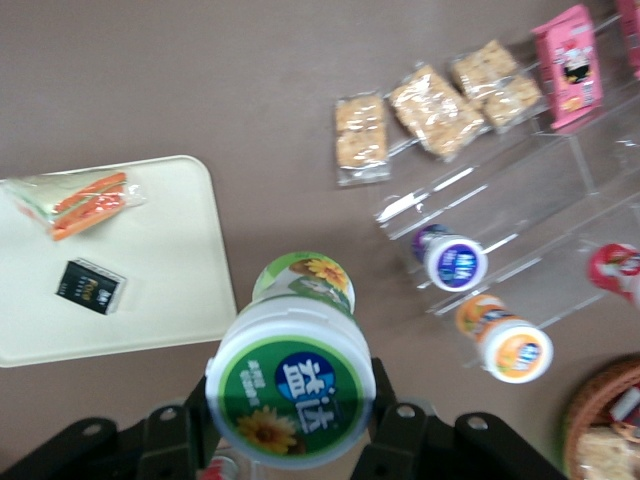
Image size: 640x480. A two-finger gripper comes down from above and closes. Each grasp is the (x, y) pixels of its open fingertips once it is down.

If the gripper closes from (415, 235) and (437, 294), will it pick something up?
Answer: No

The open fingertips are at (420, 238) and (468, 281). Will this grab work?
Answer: No

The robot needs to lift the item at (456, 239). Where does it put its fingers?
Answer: [[423, 284], [471, 229]]

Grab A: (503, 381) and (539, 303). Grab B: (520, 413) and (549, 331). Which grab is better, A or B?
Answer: A

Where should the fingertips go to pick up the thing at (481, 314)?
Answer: [[471, 367], [534, 312]]

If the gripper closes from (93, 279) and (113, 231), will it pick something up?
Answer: No

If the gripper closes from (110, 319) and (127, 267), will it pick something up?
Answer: Yes

